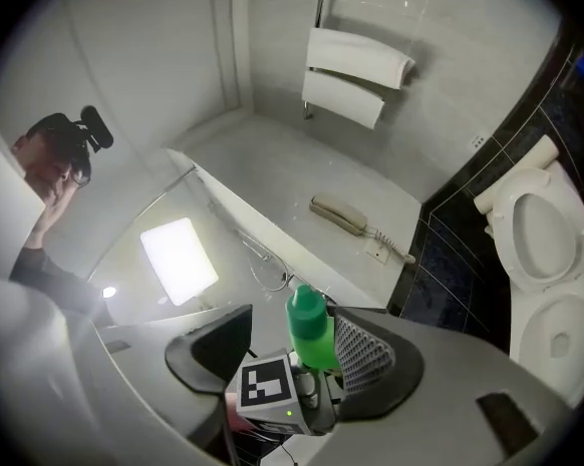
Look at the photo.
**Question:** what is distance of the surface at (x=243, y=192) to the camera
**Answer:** 23.5 in

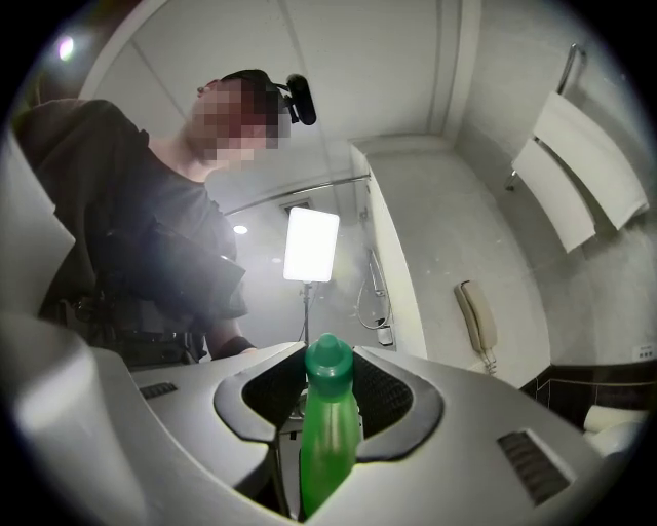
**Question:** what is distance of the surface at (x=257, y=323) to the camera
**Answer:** 50.3 in

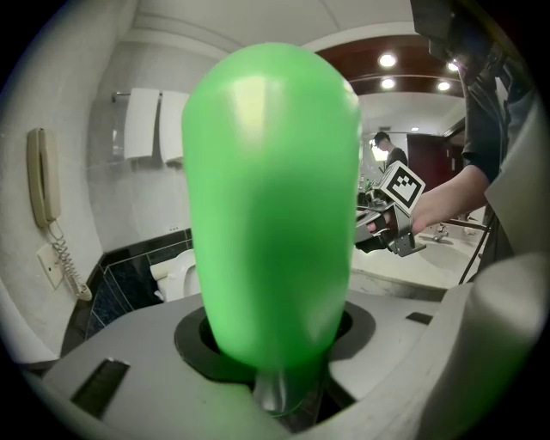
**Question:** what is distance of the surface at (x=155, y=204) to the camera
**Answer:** 20.7 in

